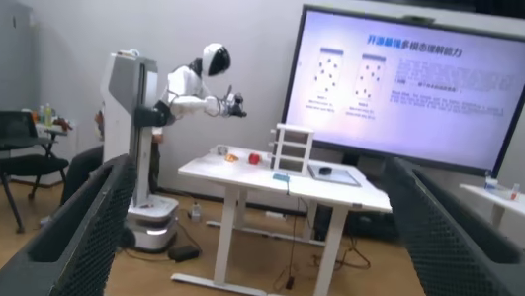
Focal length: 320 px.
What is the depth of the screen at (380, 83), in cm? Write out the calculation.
True size ~ 192.2 cm
Edges: (291, 68), (521, 108)
Size in pixels = sqrt((521 - 291)**2 + (108 - 68)**2) = 233 px
Depth = focal length * true size / size in pixels = 320 * 192.2 / 233 = 264.0 cm
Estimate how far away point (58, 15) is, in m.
3.284
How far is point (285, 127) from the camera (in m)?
2.022
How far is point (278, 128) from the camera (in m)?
2.053
